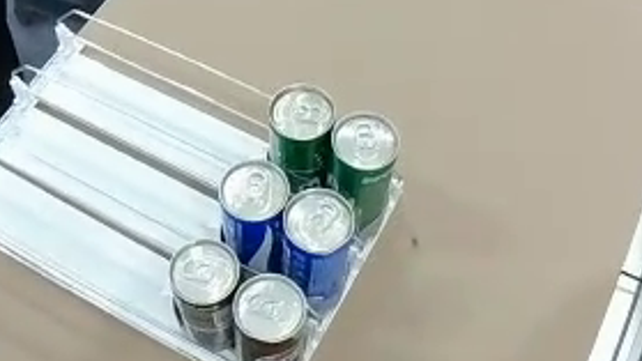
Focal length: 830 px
(1) how far away is the green can at (364, 141) from the camera in this shot
Solution: 615 mm
(2) how far away is the dark can at (268, 302) from the camera in this shot
Solution: 576 mm
(3) how far away is the blue can at (251, 189) from the camera in this shot
Solution: 602 mm
(4) What gripper opening do I need for the green can at (364, 141)?
Solution: 46 mm
